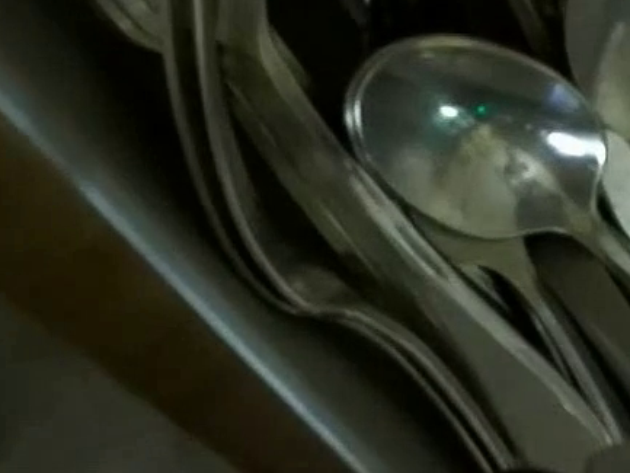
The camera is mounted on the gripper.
Verify: the spot at column 448, row 437 has smaller depth from the camera than the spot at column 259, row 243. nope
Compute the depth of the spot at column 387, row 189 in camera coordinates. 21.8 centimeters
How far off is the spot at column 546, row 10 from whoever took this picture? 21.3 centimeters
What's the 3D distance the spot at column 345, row 440 to the spot at column 259, row 243? 4.4 centimeters
Please tell me the depth of the spot at column 560, row 280 as seen from the camera. 23.8 centimeters
